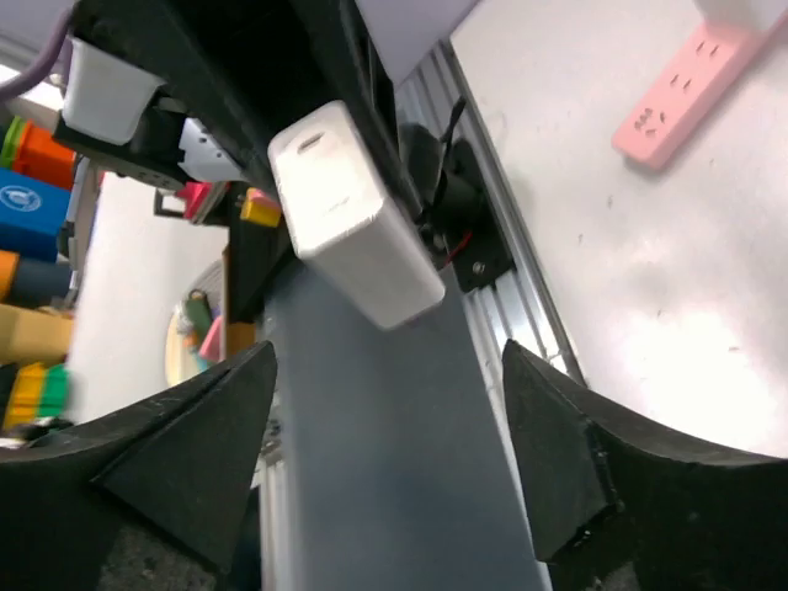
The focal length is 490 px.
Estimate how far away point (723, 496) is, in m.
0.05
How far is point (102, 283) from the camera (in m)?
2.08
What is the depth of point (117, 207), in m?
2.21
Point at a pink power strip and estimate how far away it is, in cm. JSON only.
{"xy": [685, 80], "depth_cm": 38.0}
